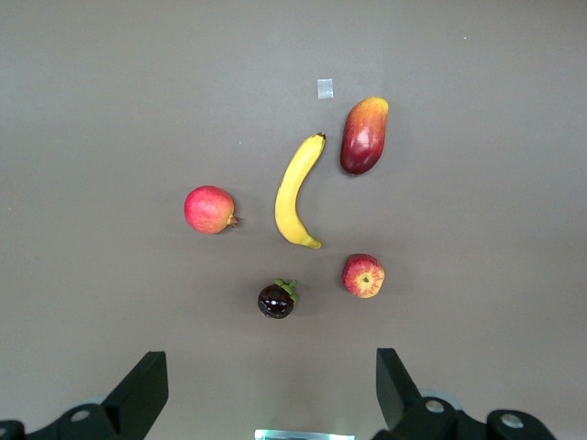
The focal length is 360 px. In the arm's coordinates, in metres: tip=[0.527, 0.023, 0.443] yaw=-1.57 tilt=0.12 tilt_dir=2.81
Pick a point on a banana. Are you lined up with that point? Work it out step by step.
Banana: at (290, 225)
Where the gripper would land: (300, 207)
Offset right in the image ≈ -0.017 m
Offset up in the image ≈ -0.024 m
Image right, in the arm's axes = (cos(yaw), sin(yaw)) = (cos(-1.57), sin(-1.57)) = (0.001, -1.000)
Image up, in the arm's axes = (-sin(yaw), cos(yaw)) = (1.000, 0.001)
Move = offset right * image right + offset up * image up = -0.017 * (0.001, -1.000) + (-0.024) * (1.000, 0.001) = (-0.024, 0.017) m
Target = tip + move = (0.527, 0.023) + (-0.024, 0.017) = (0.503, 0.040) m
Length of the move = sqrt((-0.024)^2 + 0.017^2) = 0.029 m
Lined up (within 0.02 m)? 0.029 >= 0.02, so no
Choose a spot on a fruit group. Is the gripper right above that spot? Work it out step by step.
Fruit group: at (363, 135)
Where the gripper would land: (300, 207)
Offset right in the image ≈ 0.096 m
Offset up in the image ≈ 0.115 m
Image right, in the arm's axes = (cos(yaw), sin(yaw)) = (cos(-1.57), sin(-1.57)) = (0.001, -1.000)
Image up, in the arm's axes = (-sin(yaw), cos(yaw)) = (1.000, 0.001)
Move = offset right * image right + offset up * image up = 0.096 * (0.001, -1.000) + 0.115 * (1.000, 0.001) = (0.115, -0.096) m
Target = tip + move = (0.527, 0.023) + (0.115, -0.096) = (0.642, -0.073) m
Length of the move = sqrt(0.115^2 + (-0.096)^2) = 0.150 m
Lined up (within 0.02 m)? 0.150 >= 0.02, so no
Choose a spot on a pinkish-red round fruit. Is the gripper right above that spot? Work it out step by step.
Pinkish-red round fruit: at (208, 206)
Where the gripper would land: (300, 207)
Offset right in the image ≈ -0.140 m
Offset up in the image ≈ 0.013 m
Image right, in the arm's axes = (cos(yaw), sin(yaw)) = (cos(-1.57), sin(-1.57)) = (0.001, -1.000)
Image up, in the arm's axes = (-sin(yaw), cos(yaw)) = (1.000, 0.001)
Move = offset right * image right + offset up * image up = -0.140 * (0.001, -1.000) + 0.013 * (1.000, 0.001) = (0.013, 0.140) m
Target = tip + move = (0.527, 0.023) + (0.013, 0.140) = (0.540, 0.163) m
Length of the move = sqrt(0.013^2 + 0.140^2) = 0.141 m
Lined up (within 0.02 m)? 0.141 >= 0.02, so no
